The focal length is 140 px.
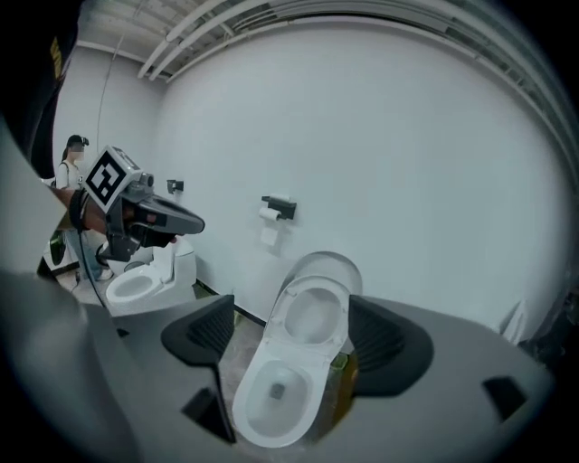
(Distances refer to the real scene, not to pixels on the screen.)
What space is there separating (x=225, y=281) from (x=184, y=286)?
0.347 metres

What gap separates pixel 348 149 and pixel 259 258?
805 mm

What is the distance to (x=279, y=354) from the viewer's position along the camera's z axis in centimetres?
52.4

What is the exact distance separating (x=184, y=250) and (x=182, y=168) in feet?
2.493

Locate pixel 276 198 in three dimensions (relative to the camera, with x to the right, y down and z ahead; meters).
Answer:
(-0.063, -0.152, 0.664)

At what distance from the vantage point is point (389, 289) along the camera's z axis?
0.613m

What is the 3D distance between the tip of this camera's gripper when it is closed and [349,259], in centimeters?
46.7

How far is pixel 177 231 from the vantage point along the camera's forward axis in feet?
0.556

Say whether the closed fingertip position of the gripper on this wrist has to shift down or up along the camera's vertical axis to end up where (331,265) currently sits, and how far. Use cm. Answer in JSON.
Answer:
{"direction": "down", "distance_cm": 9.6}

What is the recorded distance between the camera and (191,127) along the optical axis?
870 millimetres

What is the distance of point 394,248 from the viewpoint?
0.569 m

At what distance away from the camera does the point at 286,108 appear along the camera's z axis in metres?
0.601

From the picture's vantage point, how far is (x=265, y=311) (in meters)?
0.993

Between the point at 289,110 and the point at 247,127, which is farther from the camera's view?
the point at 247,127

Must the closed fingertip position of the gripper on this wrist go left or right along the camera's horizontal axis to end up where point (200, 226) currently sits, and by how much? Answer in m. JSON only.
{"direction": "left", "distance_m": 0.137}

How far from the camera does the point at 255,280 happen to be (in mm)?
943

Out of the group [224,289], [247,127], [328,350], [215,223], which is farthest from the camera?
[224,289]

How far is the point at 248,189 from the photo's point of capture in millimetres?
791

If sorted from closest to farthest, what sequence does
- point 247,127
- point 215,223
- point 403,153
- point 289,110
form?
1. point 403,153
2. point 289,110
3. point 247,127
4. point 215,223

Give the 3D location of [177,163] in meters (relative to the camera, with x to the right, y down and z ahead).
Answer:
(-1.064, -0.631, 1.017)

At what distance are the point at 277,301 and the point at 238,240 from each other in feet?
1.741

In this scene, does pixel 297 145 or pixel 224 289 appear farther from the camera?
pixel 224 289

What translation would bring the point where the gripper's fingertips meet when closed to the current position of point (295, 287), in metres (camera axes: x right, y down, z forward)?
(0.031, 0.175, 0.406)

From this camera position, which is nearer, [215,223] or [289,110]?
[289,110]

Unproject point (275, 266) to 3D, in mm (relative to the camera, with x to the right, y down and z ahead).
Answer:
(-87, 236, 846)

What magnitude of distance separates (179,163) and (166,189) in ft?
1.295

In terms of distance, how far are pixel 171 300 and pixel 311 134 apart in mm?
1522
